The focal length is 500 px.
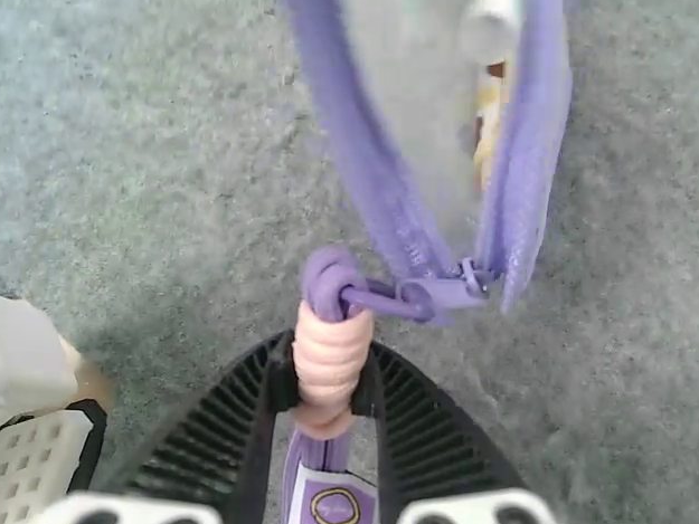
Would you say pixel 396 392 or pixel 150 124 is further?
pixel 150 124

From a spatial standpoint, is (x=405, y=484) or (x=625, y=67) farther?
(x=625, y=67)

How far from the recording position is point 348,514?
0.123m

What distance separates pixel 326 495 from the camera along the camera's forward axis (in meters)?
0.125

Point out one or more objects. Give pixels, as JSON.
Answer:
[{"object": "purple slider", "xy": [437, 295]}]

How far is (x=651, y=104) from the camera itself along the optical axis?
25.8cm

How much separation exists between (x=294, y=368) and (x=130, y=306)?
0.157 metres

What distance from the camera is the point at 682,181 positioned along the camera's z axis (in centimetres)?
24.2

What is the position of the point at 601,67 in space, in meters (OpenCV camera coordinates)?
(0.134, -0.104, 0.268)

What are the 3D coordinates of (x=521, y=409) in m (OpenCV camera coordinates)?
(0.073, 0.063, 0.214)

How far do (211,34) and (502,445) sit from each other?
0.270 m

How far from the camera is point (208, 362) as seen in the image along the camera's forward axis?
23.3 centimetres

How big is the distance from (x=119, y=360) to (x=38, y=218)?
9.2cm

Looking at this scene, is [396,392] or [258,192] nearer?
[396,392]

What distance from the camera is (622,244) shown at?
0.769 ft

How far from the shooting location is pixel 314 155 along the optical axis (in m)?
0.265

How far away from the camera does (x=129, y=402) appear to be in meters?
0.230

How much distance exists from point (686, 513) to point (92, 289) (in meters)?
0.277
